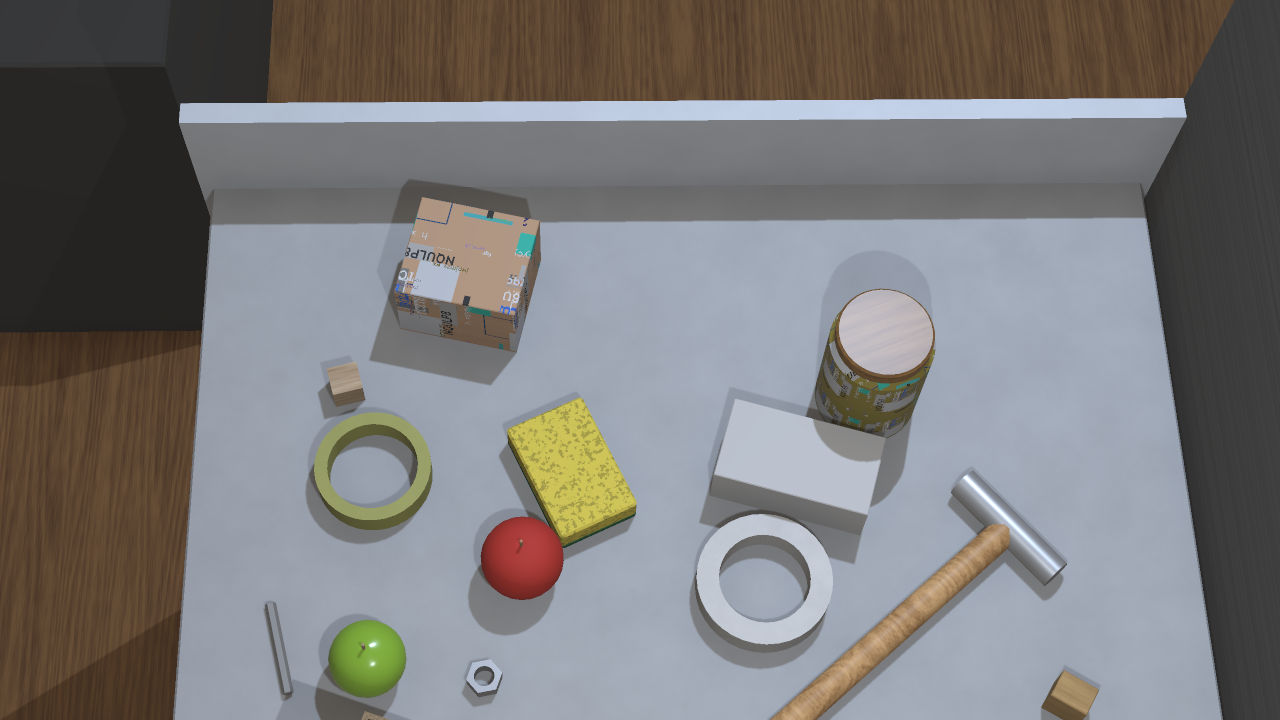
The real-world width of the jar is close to 0.09 metres.
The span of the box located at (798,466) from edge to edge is 0.09 metres.
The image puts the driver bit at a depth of 1.62 metres.
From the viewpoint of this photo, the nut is 1.62 metres away.
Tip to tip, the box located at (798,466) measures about 0.13 metres.
